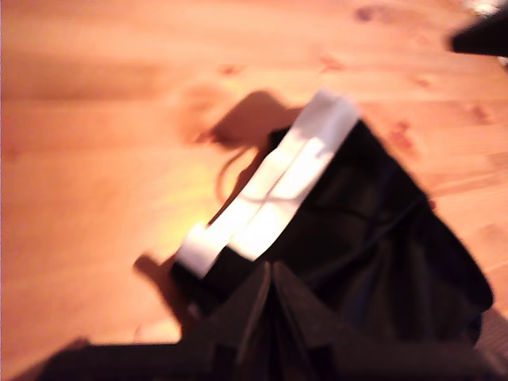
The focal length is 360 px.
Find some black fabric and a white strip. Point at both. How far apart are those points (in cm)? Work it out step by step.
Black fabric: at (366, 241), depth ≈ 30.8 cm
White strip: at (314, 126), depth ≈ 33.0 cm
Difference in the image plane ≈ 11.1 cm
Depth difference = 33.0 − 30.8 = 2.2 cm
Total distance = √(difference in the image plane² + depth difference²) = √(11.1² + 2.2²) = 11.3 cm
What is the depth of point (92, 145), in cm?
30.0
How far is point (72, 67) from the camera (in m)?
0.322
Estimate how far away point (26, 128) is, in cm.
28.5
